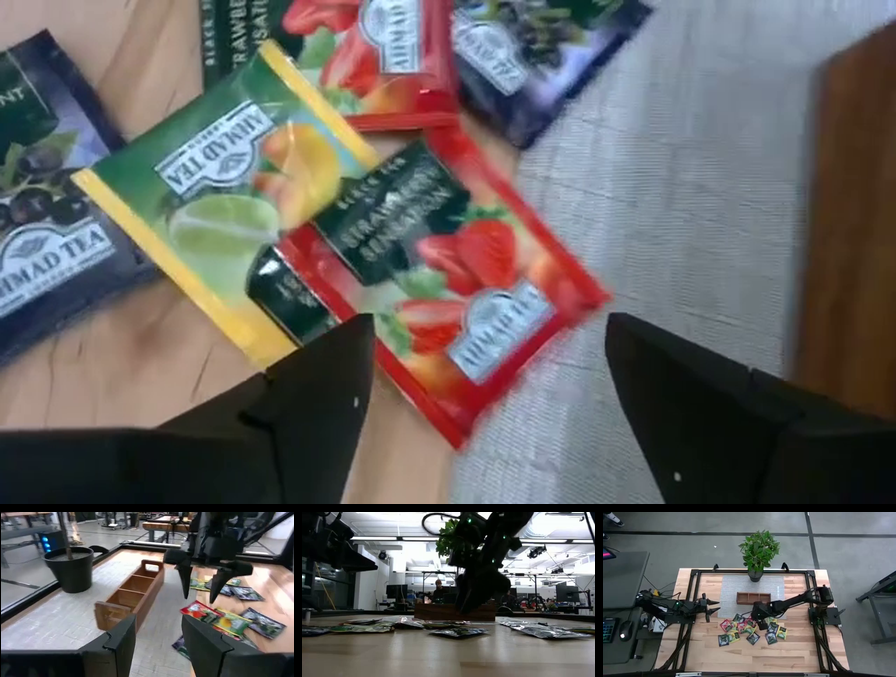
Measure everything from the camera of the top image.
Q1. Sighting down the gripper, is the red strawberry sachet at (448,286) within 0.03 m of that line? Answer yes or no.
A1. Yes

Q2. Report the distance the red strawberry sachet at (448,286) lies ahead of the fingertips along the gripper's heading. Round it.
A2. 2 cm

